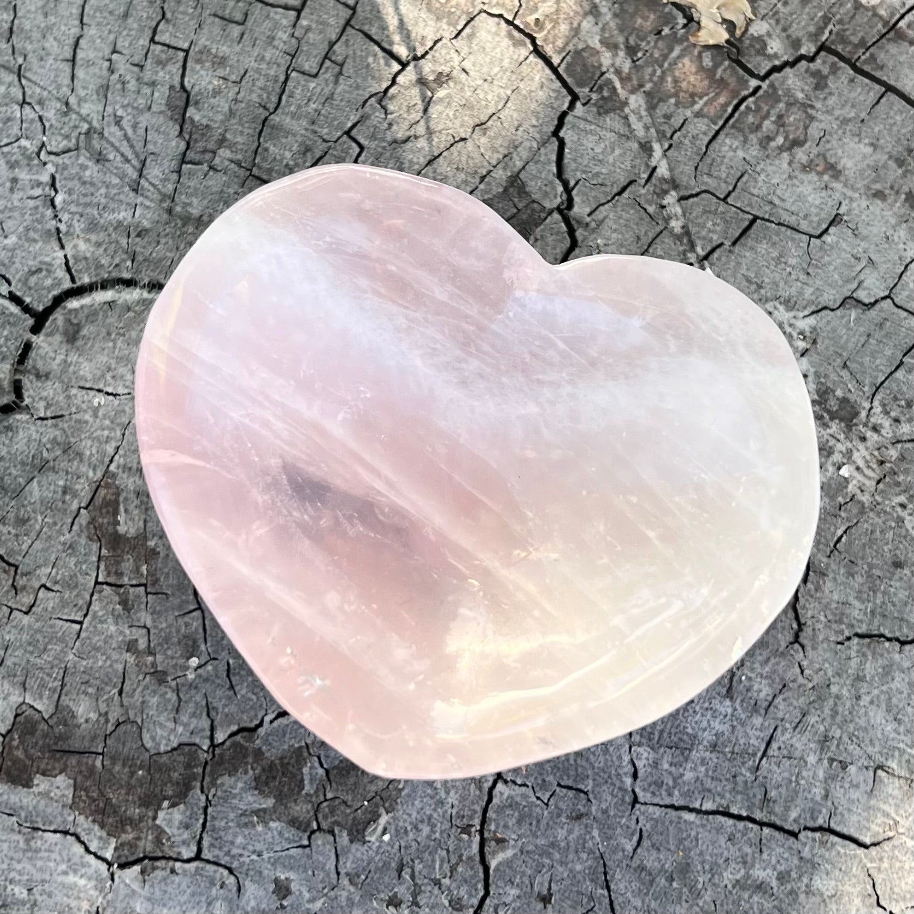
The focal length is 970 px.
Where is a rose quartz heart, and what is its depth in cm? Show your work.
Location: (470, 472)
Edges: (141, 348), (790, 595)
Span in pixels = √((790 − 141)² + (595 − 348)²) = 694 px
True span ≈ 9.8 cm
Distance from the camera = focal length × true span ÷ span in pixels = 970 × 9.8 ÷ 694 = 13.7 cm
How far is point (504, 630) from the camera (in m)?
0.14
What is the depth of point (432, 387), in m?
0.14
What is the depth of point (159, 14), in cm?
15.6
